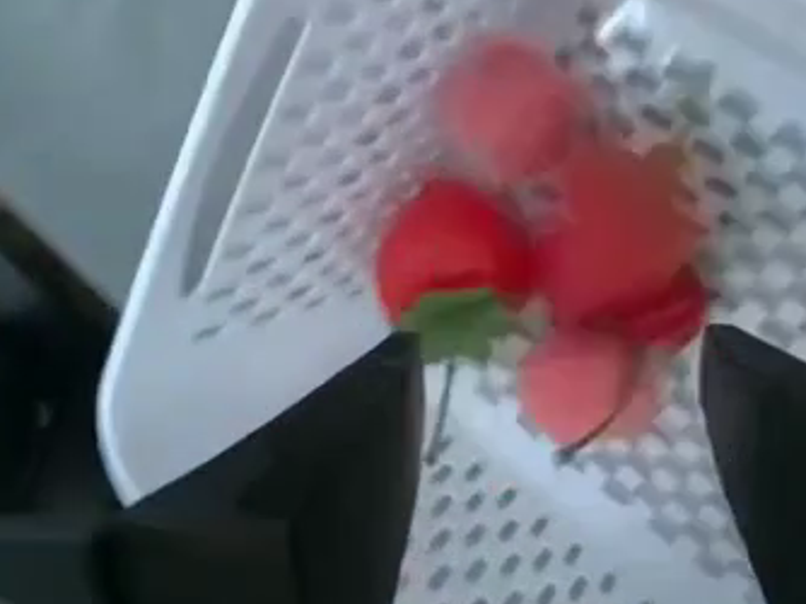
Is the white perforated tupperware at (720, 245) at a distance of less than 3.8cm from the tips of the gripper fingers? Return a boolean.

false

